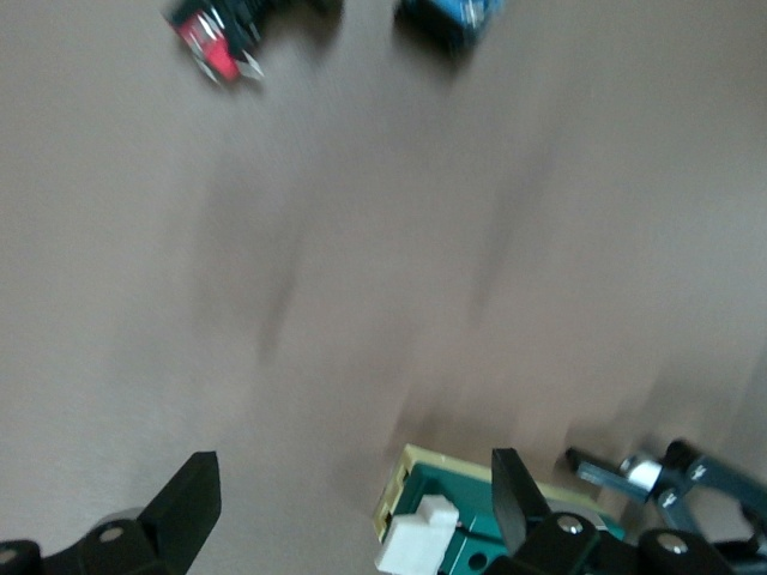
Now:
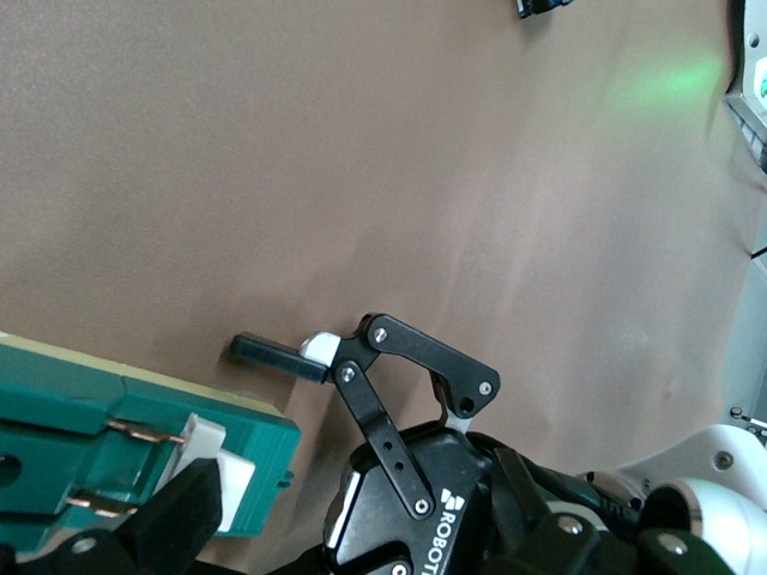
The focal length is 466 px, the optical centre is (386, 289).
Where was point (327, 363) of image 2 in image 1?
[649, 486]
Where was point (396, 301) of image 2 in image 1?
[685, 416]
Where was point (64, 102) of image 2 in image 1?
[477, 315]
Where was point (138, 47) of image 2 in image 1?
[517, 270]
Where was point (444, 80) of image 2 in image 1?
[738, 227]
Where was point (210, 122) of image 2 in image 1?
[556, 308]
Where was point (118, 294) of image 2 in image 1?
[497, 427]
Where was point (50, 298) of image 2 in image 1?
[463, 433]
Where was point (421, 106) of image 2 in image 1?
[716, 254]
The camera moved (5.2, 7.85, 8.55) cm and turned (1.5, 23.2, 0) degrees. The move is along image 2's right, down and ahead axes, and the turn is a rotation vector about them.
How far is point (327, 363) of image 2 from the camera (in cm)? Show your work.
Match in image 1: (649, 486)
Lens distortion: small
With the camera's turn undone = (649, 486) rotated by (-1.5, -23.2, 0) degrees = (438, 475)
Disparity in y = 475 − 363 = 112 px
Pixels from centre = 475 − 289 = 186 px
Depth = (focal length × move down − pixels from centre × move ahead) ÷ disparity = (466 × 7.85 − 186 × 8.55) ÷ 112 = (3658.1 − 1590.3) ÷ 112 = 2067.8 ÷ 112 = 18.5 cm
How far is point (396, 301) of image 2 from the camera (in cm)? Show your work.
Match in image 1: (685, 416)
Lens distortion: small
With the camera's turn undone = (685, 416) rotated by (-1.5, -23.2, 0) degrees = (465, 410)
Disparity in y = 410 − 301 = 109 px
Pixels from centre = 410 − 289 = 121 px
Depth = (focal length × move down − pixels from centre × move ahead) ÷ disparity = (466 × 7.85 − 121 × 8.55) ÷ 109 = (3658.1 − 1034.55) ÷ 109 = 2623.55 ÷ 109 = 24.1 cm
